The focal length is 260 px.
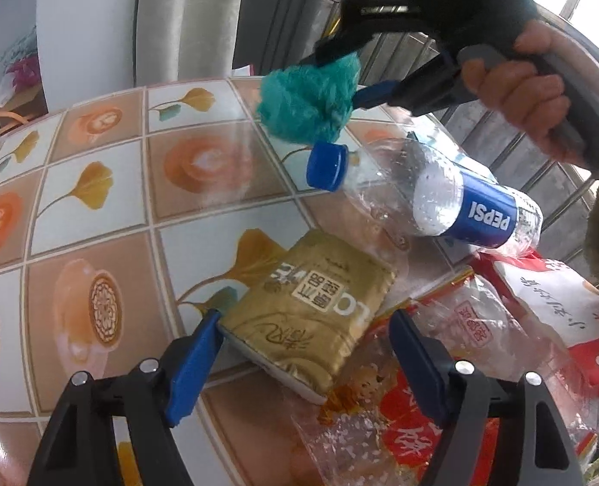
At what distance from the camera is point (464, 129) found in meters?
0.859

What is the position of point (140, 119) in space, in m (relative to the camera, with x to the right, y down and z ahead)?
(-0.142, -0.111, 0.187)

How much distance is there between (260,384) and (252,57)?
0.847 metres

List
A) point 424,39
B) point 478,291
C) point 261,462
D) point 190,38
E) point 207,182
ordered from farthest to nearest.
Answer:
point 424,39, point 190,38, point 207,182, point 478,291, point 261,462

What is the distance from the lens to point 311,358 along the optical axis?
0.094 meters

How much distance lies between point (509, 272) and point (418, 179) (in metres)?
0.117

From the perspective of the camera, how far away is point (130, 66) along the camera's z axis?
46.5 centimetres

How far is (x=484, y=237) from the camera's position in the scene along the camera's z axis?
16.6 centimetres

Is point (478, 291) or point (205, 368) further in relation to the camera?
point (478, 291)

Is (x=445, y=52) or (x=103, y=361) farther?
(x=445, y=52)

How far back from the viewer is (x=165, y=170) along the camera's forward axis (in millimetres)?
163

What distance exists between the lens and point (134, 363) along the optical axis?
9.7 cm

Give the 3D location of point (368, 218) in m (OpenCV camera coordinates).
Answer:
(0.049, -0.018, 0.185)

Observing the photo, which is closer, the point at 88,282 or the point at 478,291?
the point at 88,282

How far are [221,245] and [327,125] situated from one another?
0.097 metres

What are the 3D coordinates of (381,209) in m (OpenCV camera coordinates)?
(0.052, -0.021, 0.162)

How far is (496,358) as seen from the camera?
0.346 ft

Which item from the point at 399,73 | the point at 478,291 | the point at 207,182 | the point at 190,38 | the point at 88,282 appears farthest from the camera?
the point at 399,73

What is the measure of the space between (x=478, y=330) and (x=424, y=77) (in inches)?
6.58

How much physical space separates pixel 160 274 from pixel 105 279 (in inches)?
1.32

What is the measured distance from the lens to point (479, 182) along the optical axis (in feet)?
0.507

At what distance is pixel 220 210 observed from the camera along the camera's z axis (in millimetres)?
157

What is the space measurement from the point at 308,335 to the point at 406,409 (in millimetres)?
66
